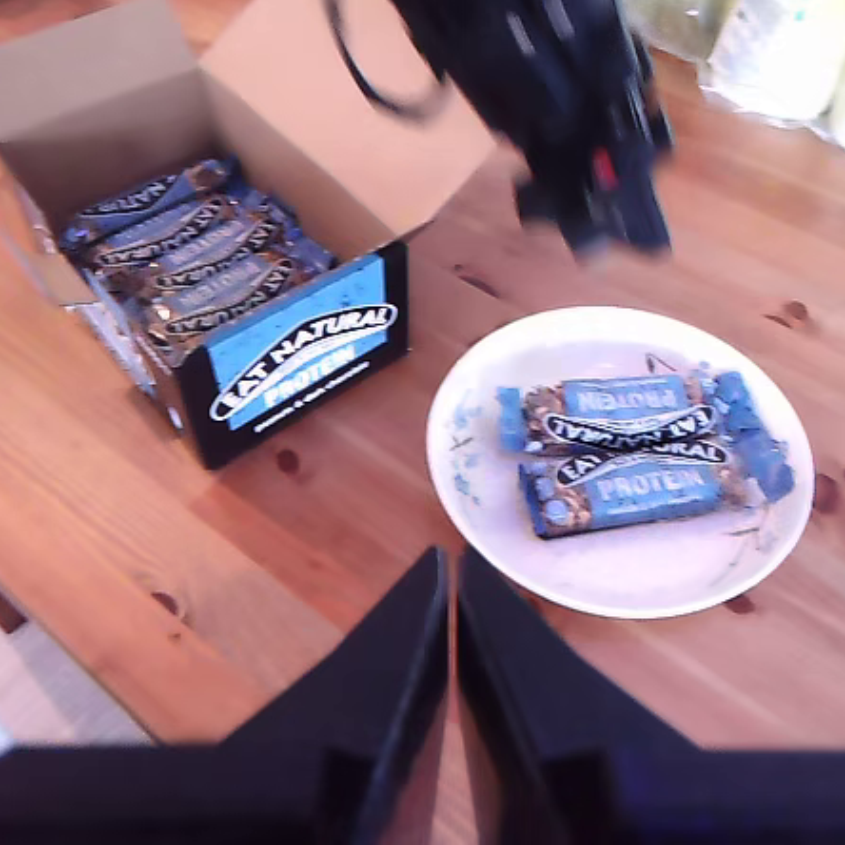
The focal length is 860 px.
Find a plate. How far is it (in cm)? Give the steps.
Position in the image: (472, 455)
Edge pixels: (429, 463), (811, 463)
Apparent size = 811 - 429 = 382 px
True size ≈ 19.3 cm
Depth = focal length * true size / apparent size = 860 * 19.3 / 382 = 43.5 cm
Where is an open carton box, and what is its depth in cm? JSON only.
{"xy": [299, 360], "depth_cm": 45.7}
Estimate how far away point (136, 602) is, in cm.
42.4
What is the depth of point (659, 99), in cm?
71.5
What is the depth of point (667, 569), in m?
0.426
